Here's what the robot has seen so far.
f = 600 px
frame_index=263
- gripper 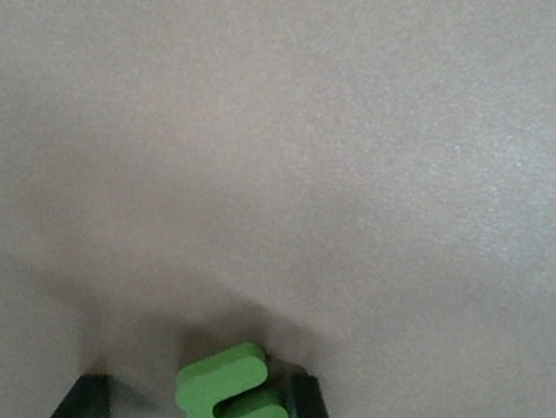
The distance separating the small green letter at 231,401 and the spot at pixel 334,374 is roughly 3 centimetres.
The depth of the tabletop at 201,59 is 14 centimetres.
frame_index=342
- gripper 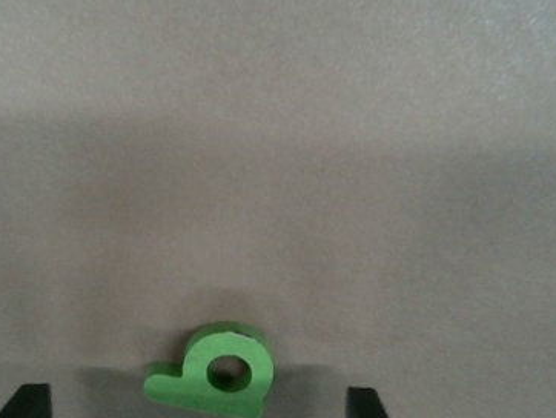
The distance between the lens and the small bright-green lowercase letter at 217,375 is 16 centimetres.
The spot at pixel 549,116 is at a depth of 16 centimetres.
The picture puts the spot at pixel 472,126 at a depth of 15 centimetres.
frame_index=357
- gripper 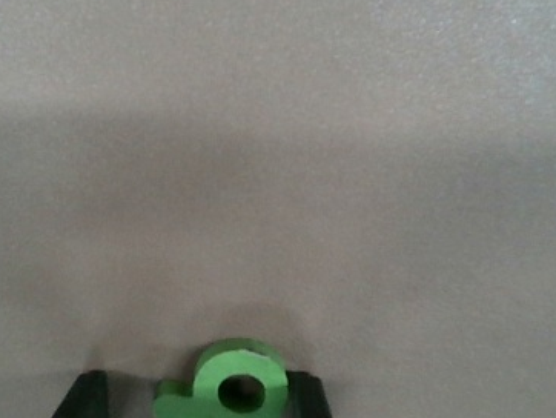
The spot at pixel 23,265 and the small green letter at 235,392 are 6 centimetres apart.
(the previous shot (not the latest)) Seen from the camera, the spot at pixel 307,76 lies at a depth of 15 centimetres.
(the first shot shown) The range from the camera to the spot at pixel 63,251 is 14 centimetres.
